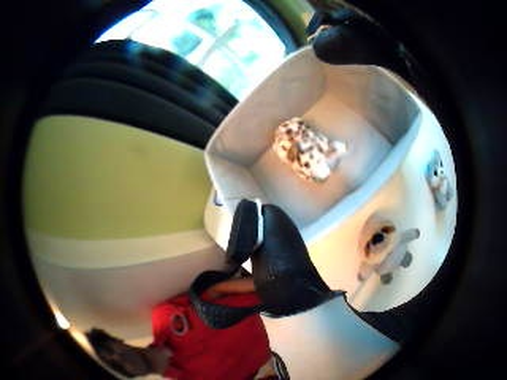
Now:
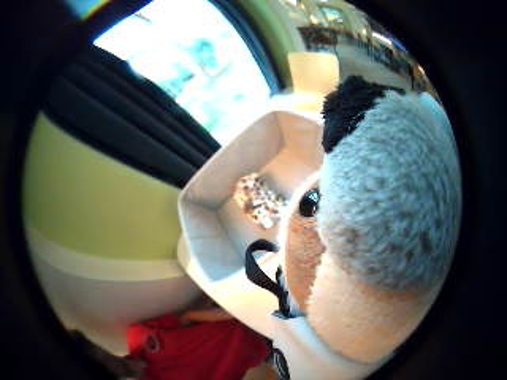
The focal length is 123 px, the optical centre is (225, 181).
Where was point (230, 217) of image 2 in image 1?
[269, 174]
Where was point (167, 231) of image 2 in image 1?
[191, 198]
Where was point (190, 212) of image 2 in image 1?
[221, 168]
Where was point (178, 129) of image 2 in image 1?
[193, 86]
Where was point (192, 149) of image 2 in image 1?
[212, 108]
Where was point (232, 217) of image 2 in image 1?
[271, 174]
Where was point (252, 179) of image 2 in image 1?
[295, 123]
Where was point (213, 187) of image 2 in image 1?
[247, 136]
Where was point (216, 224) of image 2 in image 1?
[251, 182]
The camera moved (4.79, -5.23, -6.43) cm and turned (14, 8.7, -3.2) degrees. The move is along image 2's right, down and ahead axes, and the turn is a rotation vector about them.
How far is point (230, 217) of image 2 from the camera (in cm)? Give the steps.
Same point in image 1: (269, 174)
Lens distortion: small
Corrected for the turn = (269, 174) rotated by (-14, -8.7, 3.2) degrees = (249, 206)
Disparity in x = 249 - 230 = 19 px
Pixels from centre = 249 - 225 = 24 px
Depth = (focal length * move right - pixels from centre * move ahead) / disparity = (123 * 4.79 - 24 * (-6.43)) / 19 = (589.17 - (-154.32)) / 19 = 743.49 / 19 = 39.1 cm
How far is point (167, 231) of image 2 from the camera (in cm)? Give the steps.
Same point in image 1: (191, 198)
Lens distortion: too large to triangulate
Depth ≈ 48.6 cm
